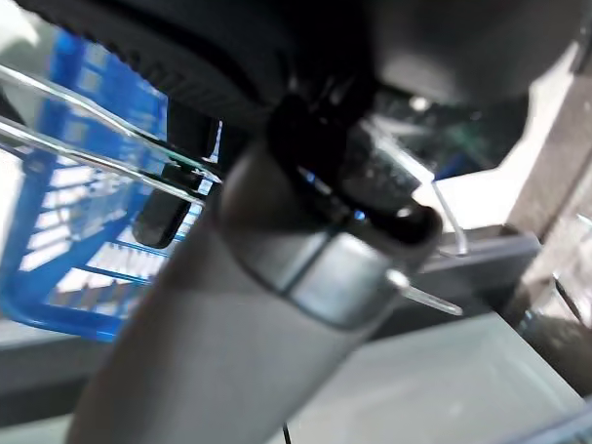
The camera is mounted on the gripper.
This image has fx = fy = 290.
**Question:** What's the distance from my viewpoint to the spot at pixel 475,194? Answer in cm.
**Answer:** Roughly 85.5 cm.

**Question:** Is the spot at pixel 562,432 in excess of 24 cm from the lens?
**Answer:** yes

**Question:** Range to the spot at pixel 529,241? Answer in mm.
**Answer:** It's roughly 799 mm from the lens.

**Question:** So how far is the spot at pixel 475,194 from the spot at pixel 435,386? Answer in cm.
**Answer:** Roughly 55.0 cm in a straight line.

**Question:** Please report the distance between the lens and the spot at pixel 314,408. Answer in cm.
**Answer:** 64.3 cm, roughly.

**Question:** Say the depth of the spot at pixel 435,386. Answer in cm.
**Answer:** Roughly 69.5 cm.

